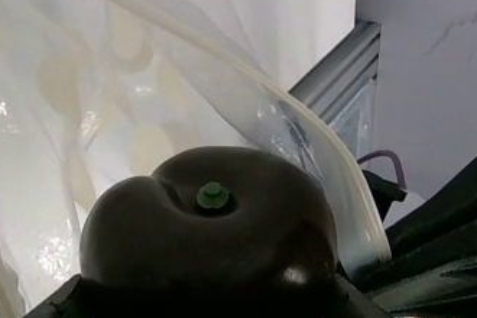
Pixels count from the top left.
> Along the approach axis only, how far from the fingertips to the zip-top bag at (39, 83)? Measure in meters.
Looks like 0.194 meters.
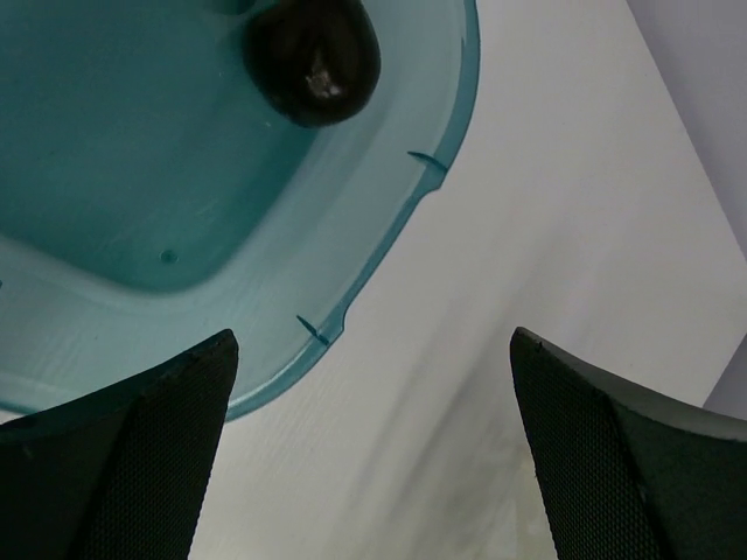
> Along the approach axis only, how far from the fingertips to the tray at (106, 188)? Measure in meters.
Looks like 0.098 meters.
